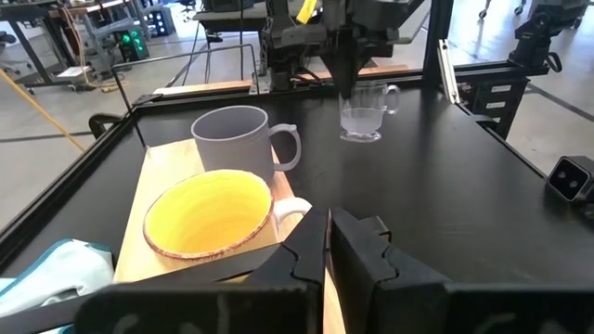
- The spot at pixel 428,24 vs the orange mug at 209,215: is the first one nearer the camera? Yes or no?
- No
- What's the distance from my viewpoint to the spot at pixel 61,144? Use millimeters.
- 2627mm
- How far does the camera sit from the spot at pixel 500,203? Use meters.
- 0.386m
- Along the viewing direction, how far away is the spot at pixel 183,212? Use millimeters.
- 229mm
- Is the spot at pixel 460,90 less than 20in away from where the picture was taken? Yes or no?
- No
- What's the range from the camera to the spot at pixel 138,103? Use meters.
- 0.768m
